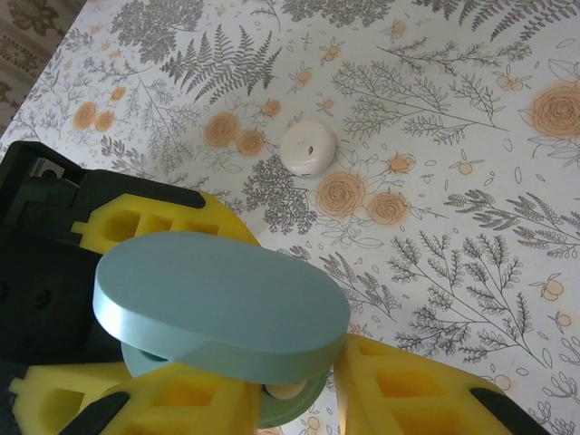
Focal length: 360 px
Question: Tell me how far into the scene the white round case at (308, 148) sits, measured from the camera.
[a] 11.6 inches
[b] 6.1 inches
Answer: a

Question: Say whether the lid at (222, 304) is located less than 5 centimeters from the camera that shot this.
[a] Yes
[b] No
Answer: b

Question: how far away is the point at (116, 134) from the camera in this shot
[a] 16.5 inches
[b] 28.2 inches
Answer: a

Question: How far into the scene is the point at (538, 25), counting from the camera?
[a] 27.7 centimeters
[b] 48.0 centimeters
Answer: a

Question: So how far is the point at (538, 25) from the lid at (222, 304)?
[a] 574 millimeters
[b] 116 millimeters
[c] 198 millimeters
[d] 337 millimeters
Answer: d

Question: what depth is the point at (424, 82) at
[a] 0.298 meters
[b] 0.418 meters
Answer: a

